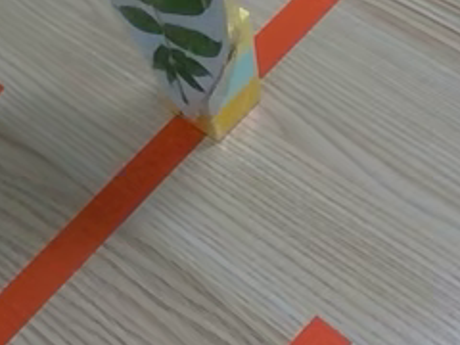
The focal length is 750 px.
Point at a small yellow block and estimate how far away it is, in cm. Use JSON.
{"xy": [238, 91], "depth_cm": 34.8}
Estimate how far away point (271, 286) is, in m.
0.33
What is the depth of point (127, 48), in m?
0.39
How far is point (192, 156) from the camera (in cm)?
35.9
